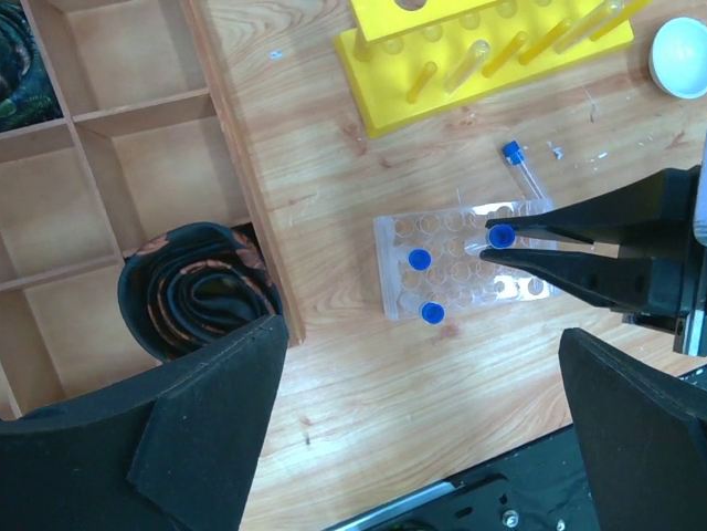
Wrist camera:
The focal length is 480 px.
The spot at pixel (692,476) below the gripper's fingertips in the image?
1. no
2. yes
2
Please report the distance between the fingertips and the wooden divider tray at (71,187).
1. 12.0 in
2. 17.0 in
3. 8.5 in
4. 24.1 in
1
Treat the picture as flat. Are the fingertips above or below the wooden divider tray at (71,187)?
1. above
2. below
2
